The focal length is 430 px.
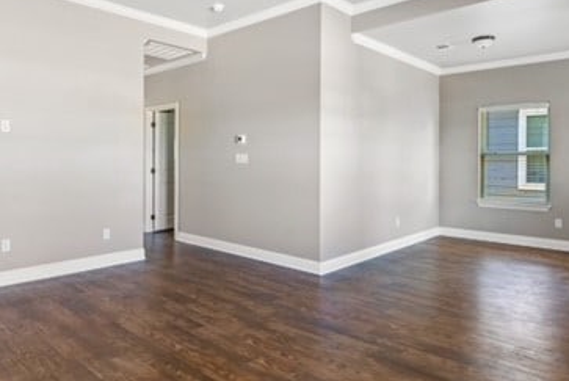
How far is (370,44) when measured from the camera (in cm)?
555

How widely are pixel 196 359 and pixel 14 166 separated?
277 cm

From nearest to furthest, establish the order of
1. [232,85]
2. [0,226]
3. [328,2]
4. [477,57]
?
[0,226]
[328,2]
[232,85]
[477,57]

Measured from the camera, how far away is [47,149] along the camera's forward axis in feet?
13.7

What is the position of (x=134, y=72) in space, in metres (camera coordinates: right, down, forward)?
(-1.84, -1.43, 4.93)

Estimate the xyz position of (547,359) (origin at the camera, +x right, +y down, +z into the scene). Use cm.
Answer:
(164, 106, 298)

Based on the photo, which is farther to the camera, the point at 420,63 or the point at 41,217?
the point at 420,63

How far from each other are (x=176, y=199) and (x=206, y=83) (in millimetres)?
1822

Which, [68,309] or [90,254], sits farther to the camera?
[90,254]

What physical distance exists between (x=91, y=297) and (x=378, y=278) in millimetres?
2922

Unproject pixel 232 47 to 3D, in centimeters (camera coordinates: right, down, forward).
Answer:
(-70, -188, 548)

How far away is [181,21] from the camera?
5307 mm

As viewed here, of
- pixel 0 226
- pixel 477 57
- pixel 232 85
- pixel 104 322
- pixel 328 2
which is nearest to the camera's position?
pixel 104 322

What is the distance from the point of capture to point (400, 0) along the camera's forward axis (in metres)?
4.59

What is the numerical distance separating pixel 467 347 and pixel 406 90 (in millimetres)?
4304

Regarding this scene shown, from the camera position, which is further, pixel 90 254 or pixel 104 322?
pixel 90 254

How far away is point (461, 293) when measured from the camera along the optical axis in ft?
14.2

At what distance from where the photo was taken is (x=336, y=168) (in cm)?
497

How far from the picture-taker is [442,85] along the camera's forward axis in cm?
753

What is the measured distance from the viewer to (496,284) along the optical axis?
4.68 meters

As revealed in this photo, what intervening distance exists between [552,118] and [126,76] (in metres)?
5.94

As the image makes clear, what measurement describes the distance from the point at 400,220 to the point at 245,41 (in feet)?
11.0

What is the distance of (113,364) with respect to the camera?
2.59 meters
